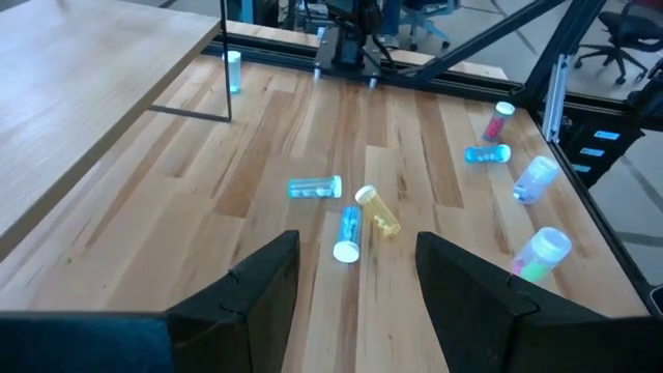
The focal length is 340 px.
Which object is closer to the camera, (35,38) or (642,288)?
(35,38)

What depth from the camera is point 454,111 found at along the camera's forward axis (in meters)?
0.612

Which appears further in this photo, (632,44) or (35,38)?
(632,44)

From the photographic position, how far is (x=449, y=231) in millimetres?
403

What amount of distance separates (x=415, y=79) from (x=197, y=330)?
664 mm

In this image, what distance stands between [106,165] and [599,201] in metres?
2.305

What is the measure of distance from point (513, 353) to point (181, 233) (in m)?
0.349

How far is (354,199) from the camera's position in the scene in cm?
42.1

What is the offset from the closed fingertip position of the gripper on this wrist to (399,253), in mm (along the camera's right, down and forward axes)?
(62, 52, 261)

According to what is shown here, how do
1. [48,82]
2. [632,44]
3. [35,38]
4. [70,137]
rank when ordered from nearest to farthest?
[70,137], [48,82], [35,38], [632,44]

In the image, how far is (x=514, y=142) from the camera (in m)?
0.565

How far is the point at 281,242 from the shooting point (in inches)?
3.70

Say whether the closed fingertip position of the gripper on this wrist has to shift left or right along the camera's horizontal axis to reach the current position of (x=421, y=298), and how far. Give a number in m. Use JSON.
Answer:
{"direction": "right", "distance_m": 0.077}

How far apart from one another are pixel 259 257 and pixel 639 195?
262.1 cm

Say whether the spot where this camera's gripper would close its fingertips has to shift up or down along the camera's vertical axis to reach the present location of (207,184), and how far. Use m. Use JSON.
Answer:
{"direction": "up", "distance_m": 0.024}

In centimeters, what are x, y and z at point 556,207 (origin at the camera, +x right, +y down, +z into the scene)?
(30.8, 2.6, 45.9)

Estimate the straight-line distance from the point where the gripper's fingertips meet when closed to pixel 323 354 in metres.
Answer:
0.216

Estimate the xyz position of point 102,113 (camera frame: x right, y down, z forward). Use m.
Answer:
(-0.170, -0.055, 0.243)

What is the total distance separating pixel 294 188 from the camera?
15.82 inches

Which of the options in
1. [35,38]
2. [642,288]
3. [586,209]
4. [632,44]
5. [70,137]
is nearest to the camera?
[70,137]

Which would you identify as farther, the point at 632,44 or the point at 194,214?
the point at 632,44

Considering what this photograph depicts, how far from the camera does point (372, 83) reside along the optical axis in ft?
2.060

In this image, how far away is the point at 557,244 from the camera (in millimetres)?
327

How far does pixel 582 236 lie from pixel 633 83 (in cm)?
377.2

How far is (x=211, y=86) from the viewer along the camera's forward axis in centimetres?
56.3

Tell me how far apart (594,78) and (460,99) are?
11.090 feet

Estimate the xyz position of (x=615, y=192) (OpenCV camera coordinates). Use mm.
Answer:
(1664, 18, 1955)
